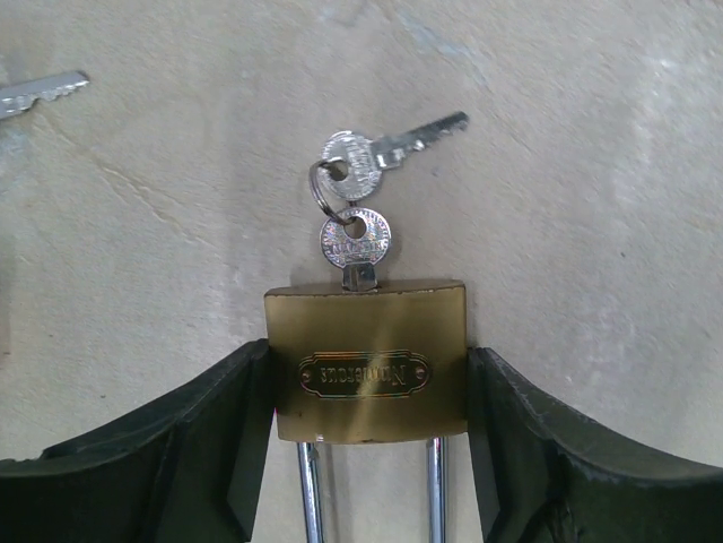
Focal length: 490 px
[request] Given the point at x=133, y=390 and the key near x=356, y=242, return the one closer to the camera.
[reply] the key near x=356, y=242
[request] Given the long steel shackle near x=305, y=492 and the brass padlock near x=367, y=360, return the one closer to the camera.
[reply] the brass padlock
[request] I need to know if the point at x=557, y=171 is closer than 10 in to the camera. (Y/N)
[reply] Y
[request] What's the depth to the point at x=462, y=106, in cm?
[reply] 13.6 cm
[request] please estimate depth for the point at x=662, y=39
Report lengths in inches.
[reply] 4.9 in
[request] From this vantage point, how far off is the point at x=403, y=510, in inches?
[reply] 6.7 in
